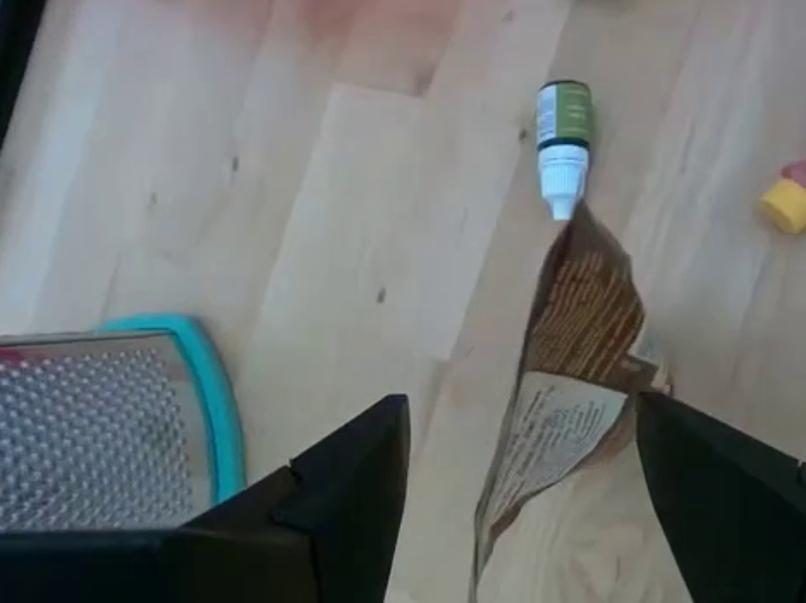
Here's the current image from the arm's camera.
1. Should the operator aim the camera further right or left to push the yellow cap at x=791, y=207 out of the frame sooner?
left
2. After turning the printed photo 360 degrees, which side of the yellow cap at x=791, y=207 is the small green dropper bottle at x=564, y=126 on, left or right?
left
